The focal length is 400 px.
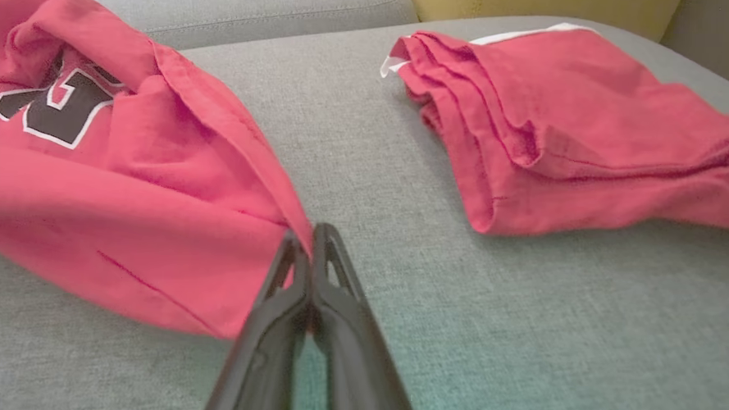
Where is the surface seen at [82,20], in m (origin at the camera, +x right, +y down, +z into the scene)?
(-0.140, -0.093, 0.182)

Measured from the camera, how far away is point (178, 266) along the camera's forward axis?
0.127 meters

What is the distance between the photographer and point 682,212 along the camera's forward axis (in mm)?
170

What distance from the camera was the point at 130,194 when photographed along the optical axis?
0.122 metres

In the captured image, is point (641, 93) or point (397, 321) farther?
point (641, 93)

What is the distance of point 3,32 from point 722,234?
0.374 meters

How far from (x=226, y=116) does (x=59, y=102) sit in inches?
4.08

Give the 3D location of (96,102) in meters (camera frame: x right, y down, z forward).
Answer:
(-0.129, -0.050, 0.179)

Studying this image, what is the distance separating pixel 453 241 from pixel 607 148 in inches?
2.80

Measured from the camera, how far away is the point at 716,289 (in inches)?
6.89

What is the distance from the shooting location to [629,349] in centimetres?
15.4

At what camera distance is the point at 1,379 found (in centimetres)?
12.3

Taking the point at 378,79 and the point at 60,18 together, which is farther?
the point at 378,79

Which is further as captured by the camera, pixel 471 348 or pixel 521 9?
pixel 521 9

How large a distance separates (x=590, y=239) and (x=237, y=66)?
0.255 meters

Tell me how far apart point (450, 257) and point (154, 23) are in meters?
0.518

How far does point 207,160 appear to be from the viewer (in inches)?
5.98

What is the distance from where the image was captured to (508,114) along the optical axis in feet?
0.578

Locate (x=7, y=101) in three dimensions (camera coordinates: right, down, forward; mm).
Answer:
(-186, -55, 185)

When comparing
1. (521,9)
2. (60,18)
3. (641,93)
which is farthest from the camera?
(521,9)

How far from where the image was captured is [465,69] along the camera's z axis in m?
0.199

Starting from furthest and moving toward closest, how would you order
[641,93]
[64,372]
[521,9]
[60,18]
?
[521,9]
[641,93]
[60,18]
[64,372]

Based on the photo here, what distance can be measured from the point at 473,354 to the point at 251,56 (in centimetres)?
28.1
